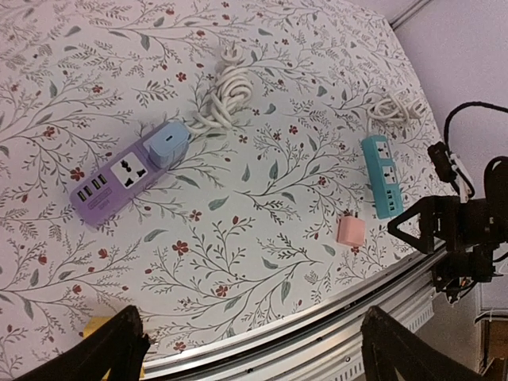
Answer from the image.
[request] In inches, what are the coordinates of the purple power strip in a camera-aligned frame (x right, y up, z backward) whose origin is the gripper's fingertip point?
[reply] (-6.8, 1.5, -7.1)
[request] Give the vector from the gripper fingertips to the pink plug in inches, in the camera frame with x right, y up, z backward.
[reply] (6.2, -0.4, -12.3)
